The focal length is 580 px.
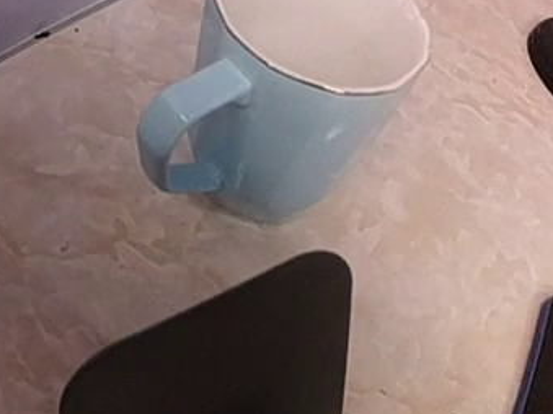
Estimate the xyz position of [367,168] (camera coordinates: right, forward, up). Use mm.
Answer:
(50, 311, 20)

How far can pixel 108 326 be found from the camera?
0.231m

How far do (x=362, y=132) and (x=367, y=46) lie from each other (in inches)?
1.86

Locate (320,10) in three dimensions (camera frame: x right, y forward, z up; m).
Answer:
(0.020, 0.236, 0.083)

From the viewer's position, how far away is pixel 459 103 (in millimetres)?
360

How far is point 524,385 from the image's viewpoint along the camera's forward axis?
26.7 centimetres

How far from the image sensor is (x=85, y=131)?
27.4 centimetres

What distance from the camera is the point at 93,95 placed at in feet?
0.939

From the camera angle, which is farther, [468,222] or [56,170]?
[468,222]

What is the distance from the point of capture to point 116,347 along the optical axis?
94mm

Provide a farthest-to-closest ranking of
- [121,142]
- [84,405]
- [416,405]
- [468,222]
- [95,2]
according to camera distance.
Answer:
[95,2], [468,222], [121,142], [416,405], [84,405]

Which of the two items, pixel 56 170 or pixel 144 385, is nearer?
pixel 144 385

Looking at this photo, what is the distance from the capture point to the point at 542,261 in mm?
315

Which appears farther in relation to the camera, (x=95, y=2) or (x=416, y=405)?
(x=95, y=2)

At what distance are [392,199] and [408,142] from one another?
0.044m

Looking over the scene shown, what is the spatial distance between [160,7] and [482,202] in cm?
22.3

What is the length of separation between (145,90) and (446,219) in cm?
17.7

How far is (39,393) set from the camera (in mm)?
209

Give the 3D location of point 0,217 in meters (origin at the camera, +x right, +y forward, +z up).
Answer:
(-0.124, 0.240, -0.005)

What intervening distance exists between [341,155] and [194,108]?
6.5 centimetres

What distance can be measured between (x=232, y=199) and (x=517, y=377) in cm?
17.3

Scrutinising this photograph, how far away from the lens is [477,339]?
0.277 metres

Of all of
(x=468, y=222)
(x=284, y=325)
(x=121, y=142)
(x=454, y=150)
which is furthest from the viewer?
(x=454, y=150)
